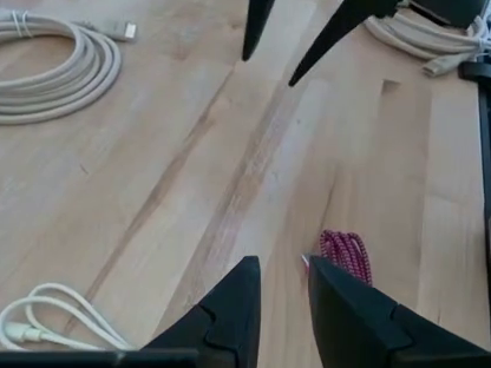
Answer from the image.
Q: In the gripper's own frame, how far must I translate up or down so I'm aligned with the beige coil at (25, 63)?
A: up: 5.7 cm
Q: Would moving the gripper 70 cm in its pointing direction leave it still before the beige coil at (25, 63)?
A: no
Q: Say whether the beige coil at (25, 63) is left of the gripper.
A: yes
